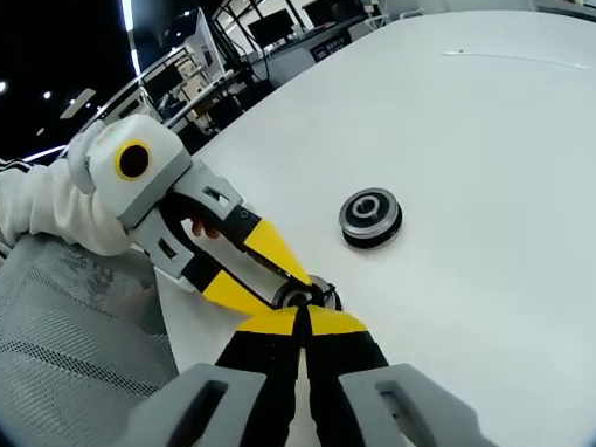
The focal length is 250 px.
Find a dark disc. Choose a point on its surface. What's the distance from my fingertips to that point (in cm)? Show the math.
Where the fingertips would meet: pixel (303, 303), depth: about 12.5 cm
Dark disc: pixel (368, 217), depth: about 15.1 cm
Ahead = object depth - fingertip depth = 15.1 - 12.5 = 2.6 cm
Right of the fingertips: about 4.2 cm
Down from the fingertips: about -4.5 cm
Straight-line distance = sqrt(ahead^2 + right^2 + down^2) = sqrt(2.6^2 + 4.2^2 + (-4.5)^2) = 6.7 cm
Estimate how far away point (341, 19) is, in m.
2.019
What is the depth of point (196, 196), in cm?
16.7
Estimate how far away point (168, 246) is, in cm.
15.0
